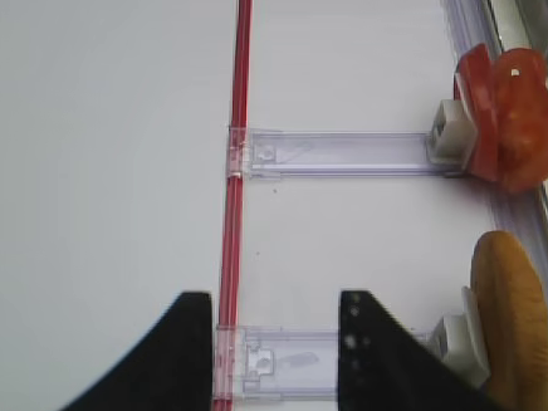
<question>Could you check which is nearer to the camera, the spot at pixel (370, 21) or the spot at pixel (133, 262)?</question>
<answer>spot at pixel (133, 262)</answer>
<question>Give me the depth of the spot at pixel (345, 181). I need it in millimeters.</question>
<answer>399</answer>
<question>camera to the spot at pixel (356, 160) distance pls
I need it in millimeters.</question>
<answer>408</answer>
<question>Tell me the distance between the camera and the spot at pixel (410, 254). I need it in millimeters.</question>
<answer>370</answer>
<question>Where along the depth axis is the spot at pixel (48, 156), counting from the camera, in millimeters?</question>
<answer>414</answer>
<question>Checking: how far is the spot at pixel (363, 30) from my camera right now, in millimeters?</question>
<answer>473</answer>
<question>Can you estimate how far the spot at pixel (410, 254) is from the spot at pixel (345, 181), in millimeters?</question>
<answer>64</answer>
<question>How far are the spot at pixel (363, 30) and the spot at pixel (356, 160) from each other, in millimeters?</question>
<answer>124</answer>
